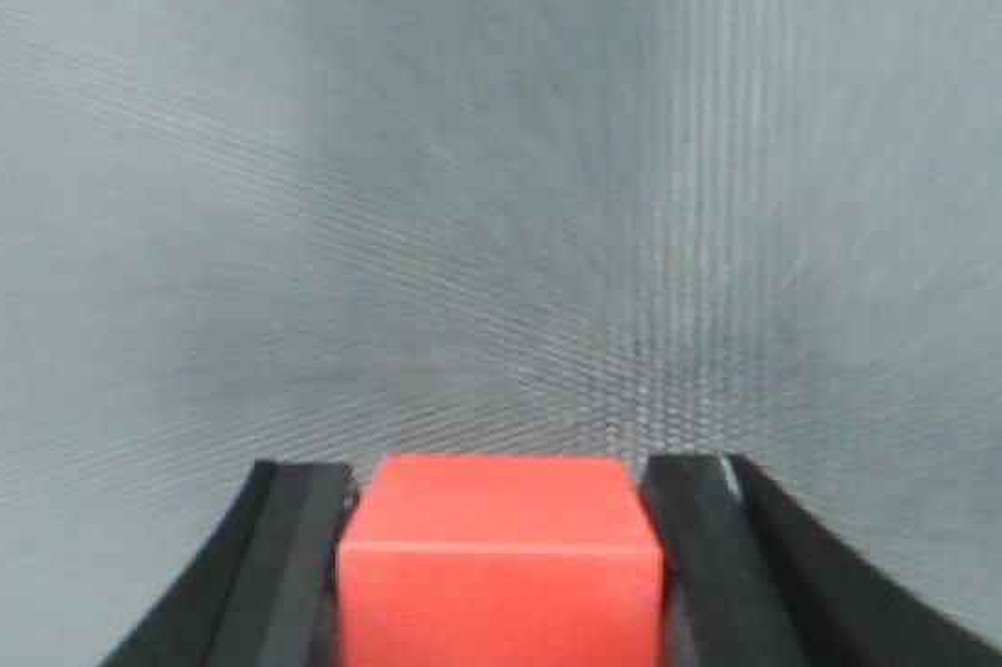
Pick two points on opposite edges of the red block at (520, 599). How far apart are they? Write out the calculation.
Real size ~ 3.3 cm
Endpoints: (339, 599), (660, 599)
Size in the image = 660 - 339 = 321 px
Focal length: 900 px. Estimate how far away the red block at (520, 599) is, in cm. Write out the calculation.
Distance = focal length * real size / size in the image = 900 * 3.3 / 321 = 9.3 cm
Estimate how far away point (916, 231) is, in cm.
15.7
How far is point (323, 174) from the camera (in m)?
0.161
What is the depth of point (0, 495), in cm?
16.5
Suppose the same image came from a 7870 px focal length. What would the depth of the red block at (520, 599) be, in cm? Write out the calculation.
Distance = focal length * real size / size in the image = 7870 * 3.3 / 321 = 80.9 cm
